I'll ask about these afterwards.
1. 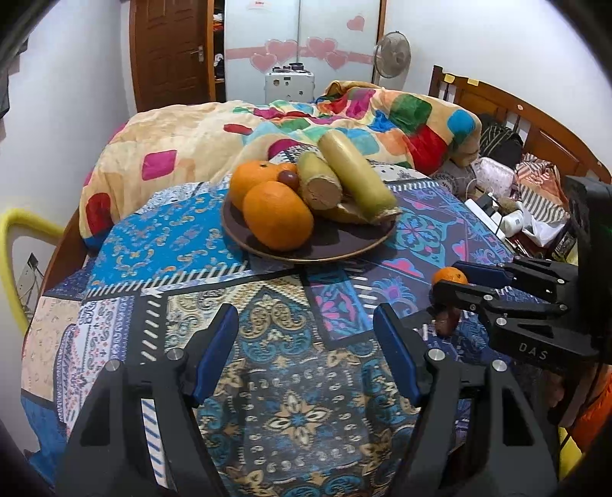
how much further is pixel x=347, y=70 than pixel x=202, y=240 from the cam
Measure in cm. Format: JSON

{"estimate_cm": 143.7}

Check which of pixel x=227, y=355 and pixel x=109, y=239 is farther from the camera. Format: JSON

{"estimate": "pixel x=109, y=239"}

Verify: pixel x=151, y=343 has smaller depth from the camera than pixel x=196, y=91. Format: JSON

{"estimate": true}

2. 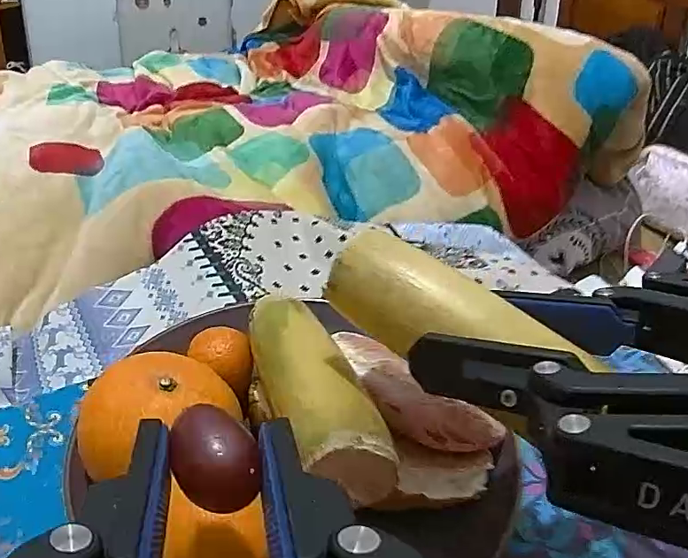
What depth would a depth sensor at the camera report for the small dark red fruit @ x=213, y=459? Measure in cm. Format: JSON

{"estimate_cm": 10.6}

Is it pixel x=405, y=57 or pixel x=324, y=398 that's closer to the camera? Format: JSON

{"estimate": "pixel x=324, y=398"}

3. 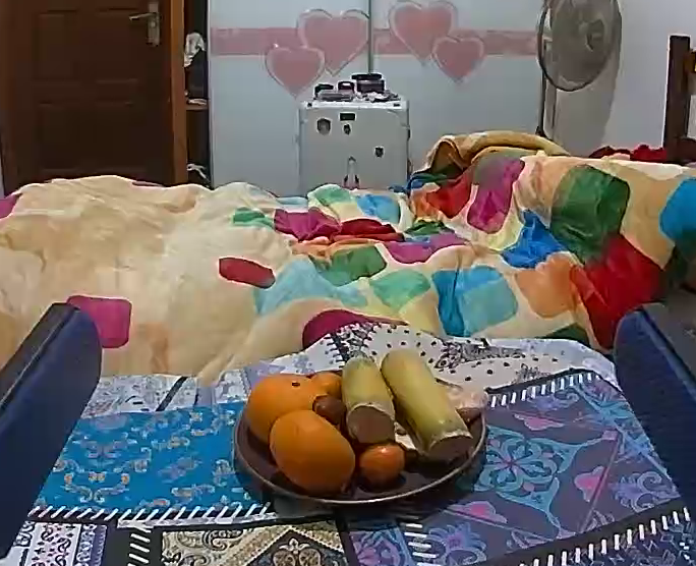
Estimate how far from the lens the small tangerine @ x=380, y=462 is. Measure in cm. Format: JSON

{"estimate_cm": 43.5}

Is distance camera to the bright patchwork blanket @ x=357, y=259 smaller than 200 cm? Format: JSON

{"estimate": true}

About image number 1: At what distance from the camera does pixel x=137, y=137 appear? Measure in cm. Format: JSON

{"estimate_cm": 47.6}

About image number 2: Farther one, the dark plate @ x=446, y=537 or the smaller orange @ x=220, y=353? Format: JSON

{"estimate": "smaller orange"}

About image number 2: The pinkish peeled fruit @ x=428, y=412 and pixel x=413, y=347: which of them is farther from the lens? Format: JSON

{"estimate": "pinkish peeled fruit @ x=428, y=412"}

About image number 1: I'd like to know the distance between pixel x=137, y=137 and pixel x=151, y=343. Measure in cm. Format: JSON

{"estimate_cm": 61.3}

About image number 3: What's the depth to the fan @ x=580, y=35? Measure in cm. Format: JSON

{"estimate_cm": 184.2}

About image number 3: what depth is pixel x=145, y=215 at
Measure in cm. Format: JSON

{"estimate_cm": 104.4}

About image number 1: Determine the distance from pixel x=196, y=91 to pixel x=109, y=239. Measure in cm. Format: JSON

{"estimate_cm": 241.9}

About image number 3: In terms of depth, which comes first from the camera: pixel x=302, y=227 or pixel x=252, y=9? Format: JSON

{"estimate": "pixel x=302, y=227"}

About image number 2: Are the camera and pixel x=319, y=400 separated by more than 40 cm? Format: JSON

{"estimate": false}

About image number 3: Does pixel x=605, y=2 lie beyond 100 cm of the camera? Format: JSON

{"estimate": true}

